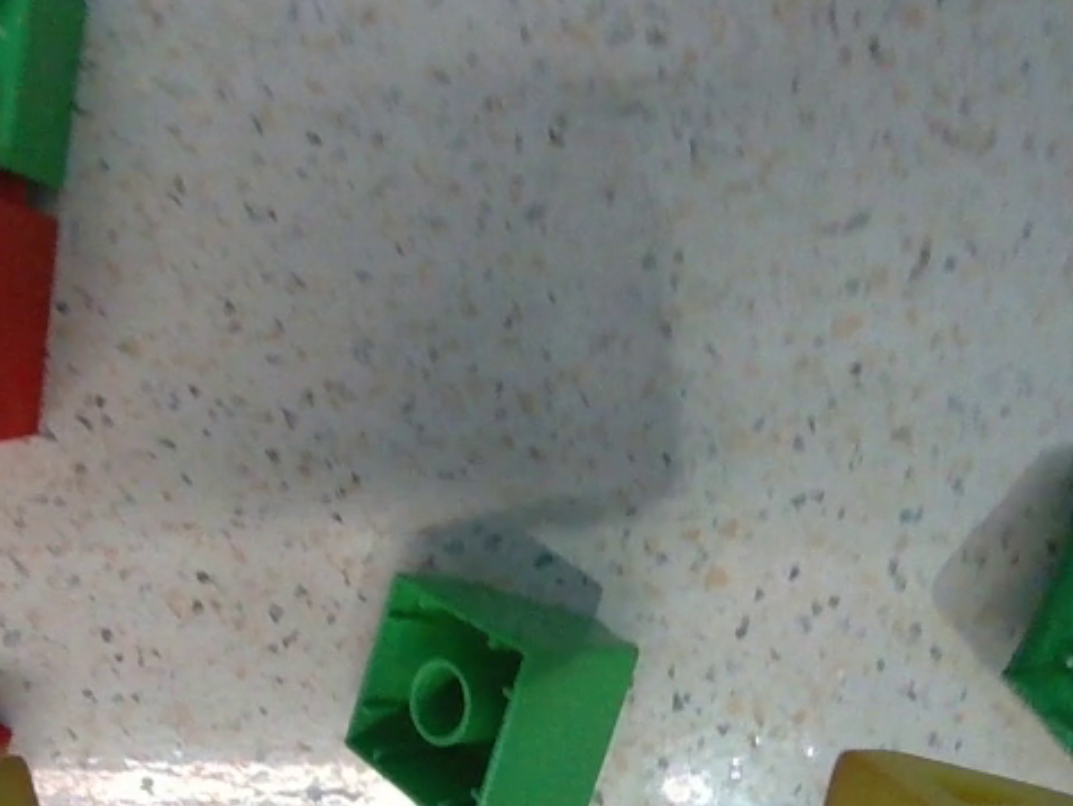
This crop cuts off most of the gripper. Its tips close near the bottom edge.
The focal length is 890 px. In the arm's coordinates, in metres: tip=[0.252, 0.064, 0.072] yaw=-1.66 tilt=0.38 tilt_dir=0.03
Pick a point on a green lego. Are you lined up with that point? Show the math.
Green lego: pixel (492, 702)
Spot straight below the gripper: (442, 664)
Error right in the picture: about 0.007 m
Error up in the picture: about -0.004 m
Picture right, in the arm's axes = (cos(yaw), sin(yaw)) = (cos(-1.66), sin(-1.66)) = (-0.089, -0.996)
Picture up, in the arm's axes = (-sin(yaw), cos(yaw)) = (0.996, -0.089)
Move = error right * picture right + error up * picture up = 0.007 * (-0.089, -0.996) + (-0.004) * (0.996, -0.089) = (-0.005, -0.007) m
Target = tip + move = (0.252, 0.064) + (-0.005, -0.007) = (0.247, 0.057) m
Distance to move = sqrt((-0.005)^2 + (-0.007)^2) = 0.009 m
Lined up (within 0.02 m)? 0.009 < 0.02, so yes
